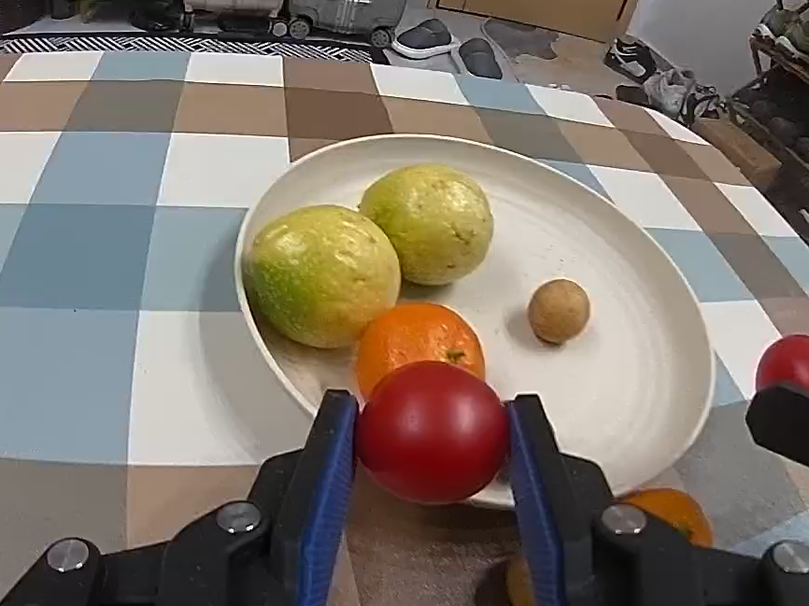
(1) Which lies at a shorter distance from the camera: the red fruit near [434, 427] or the big yellow-green fruit near [319, 267]?
Solution: red fruit
(2) What distance separates the small brown longan from the camera? (Unit: inches)
Solution: 10.1
(3) What's the depth of the cream plate in this frame? (Unit: inches)
Solution: 10.1
